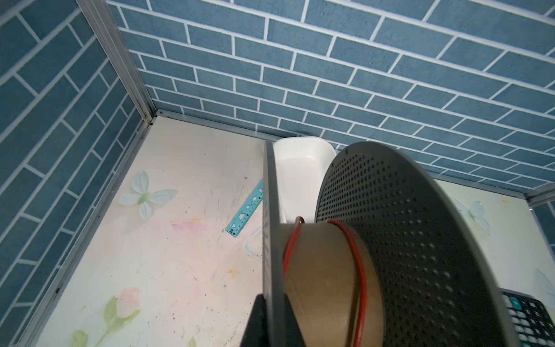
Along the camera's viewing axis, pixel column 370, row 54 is 14.3 inches out.
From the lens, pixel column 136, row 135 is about 21.8 inches away.
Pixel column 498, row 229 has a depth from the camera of 20.9 inches.
